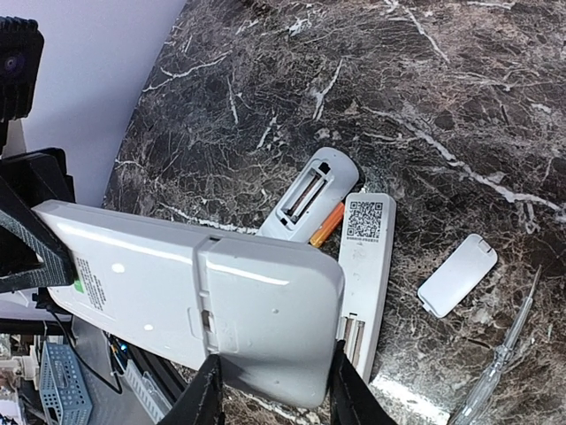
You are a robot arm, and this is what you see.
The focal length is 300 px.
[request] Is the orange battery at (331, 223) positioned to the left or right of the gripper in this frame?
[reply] right
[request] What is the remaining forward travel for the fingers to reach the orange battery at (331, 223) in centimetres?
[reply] 15.2
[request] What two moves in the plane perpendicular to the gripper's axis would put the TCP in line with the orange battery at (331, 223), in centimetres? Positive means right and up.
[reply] 4.5, -2.4
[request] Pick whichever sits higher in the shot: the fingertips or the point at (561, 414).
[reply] the fingertips
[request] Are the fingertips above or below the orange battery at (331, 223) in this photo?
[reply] below
